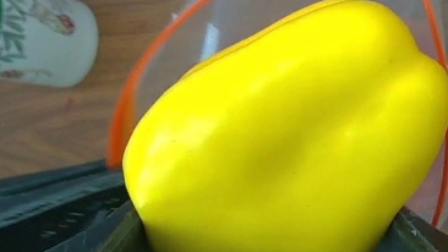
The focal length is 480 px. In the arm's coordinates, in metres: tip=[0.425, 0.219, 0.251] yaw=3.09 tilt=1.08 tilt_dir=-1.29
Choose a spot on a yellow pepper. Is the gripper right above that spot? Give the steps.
Yellow pepper: pixel (277, 160)
Going straight down, the gripper lands at: (437, 195)
Error right in the picture ≈ 0.024 m, ignoring height (the point only appears left of the landing spot because of the viewpoint)
Error up in the picture ≈ 0.009 m
Picture right, in the arm's axes = (cos(yaw), sin(yaw)) = (cos(3.09), sin(3.09)) = (-0.999, 0.052)
Picture up, in the arm's axes = (-sin(yaw), cos(yaw)) = (-0.052, -0.999)
Move = error right × picture right + error up × picture up = 0.024 × (-0.999, 0.052) + 0.009 × (-0.052, -0.999) = (-0.024, -0.008) m
Target = tip + move = (0.425, 0.219) + (-0.024, -0.008) = (0.401, 0.211) m
Length of the move = √((-0.024)² + (-0.008)²) = 0.025 m
Lined up (within 0.02 m)? 0.025 ≥ 0.02, so no
